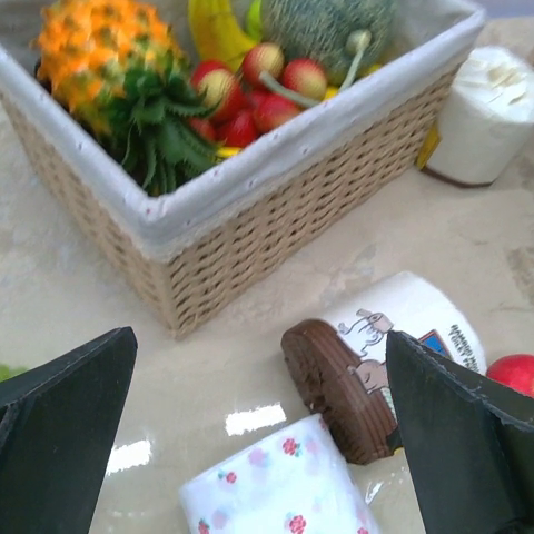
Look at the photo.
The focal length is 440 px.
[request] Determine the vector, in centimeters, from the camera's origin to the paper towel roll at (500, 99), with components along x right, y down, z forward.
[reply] (21.2, -16.7, 41.9)
